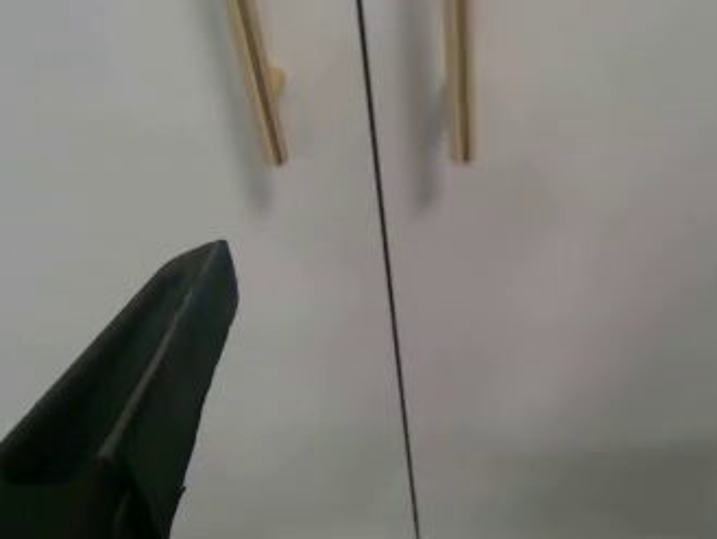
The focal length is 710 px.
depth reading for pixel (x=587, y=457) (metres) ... 0.470
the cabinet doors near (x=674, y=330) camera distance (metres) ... 0.378
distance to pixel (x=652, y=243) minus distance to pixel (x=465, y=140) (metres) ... 0.050
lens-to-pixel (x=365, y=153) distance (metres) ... 0.313
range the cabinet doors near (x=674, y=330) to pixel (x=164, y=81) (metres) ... 0.290
